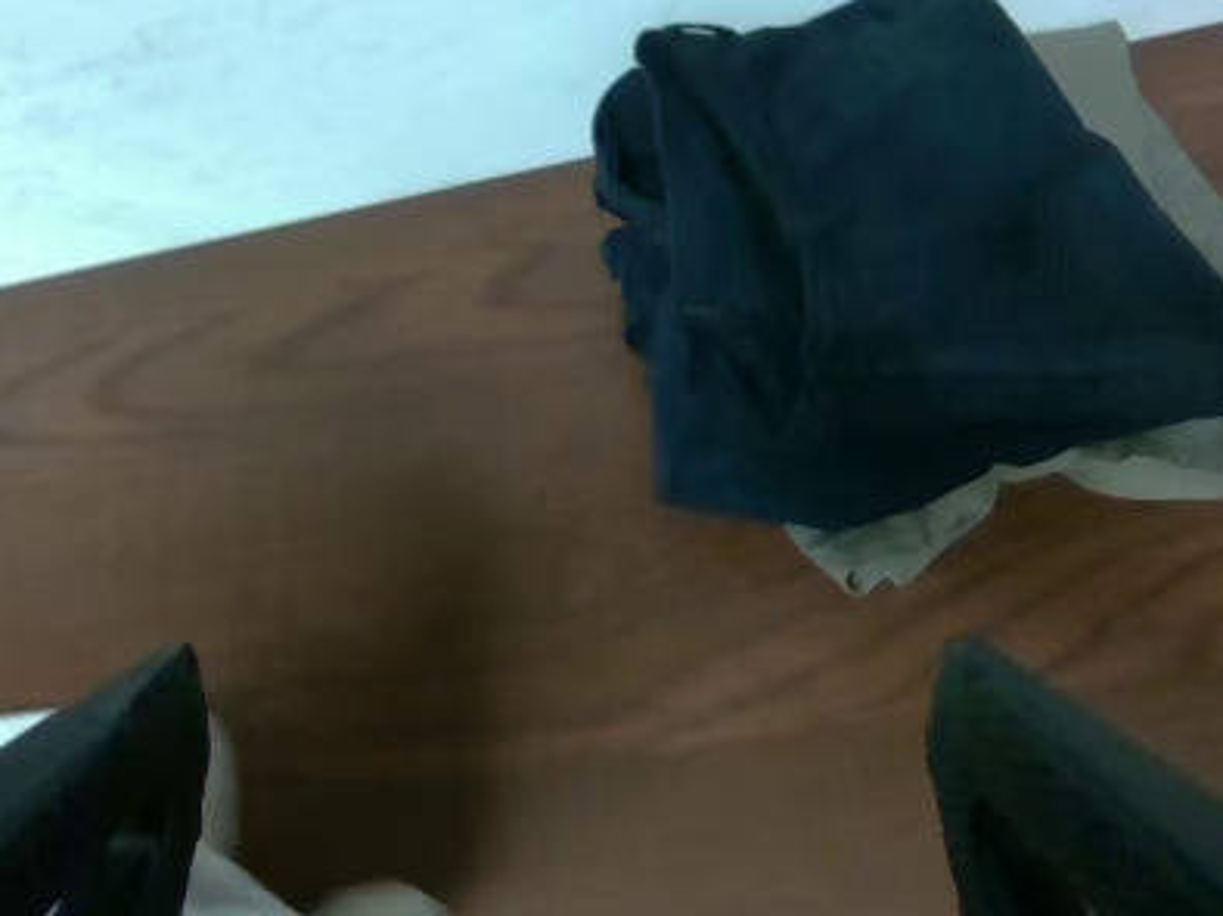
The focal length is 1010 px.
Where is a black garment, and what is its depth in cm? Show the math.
Pixel: (932, 308)
Opposite edges: (629, 308), (1136, 186)
Size in the image = sqrt((1136 - 629)^2 + (308 - 186)^2) = 521 px
Actual size: about 23.2 cm
Depth = focal length * actual size / size in the image = 1010 * 23.2 / 521 = 45.0 cm
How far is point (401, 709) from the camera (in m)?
0.45
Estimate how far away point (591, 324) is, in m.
0.54
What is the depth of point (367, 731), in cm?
44.4
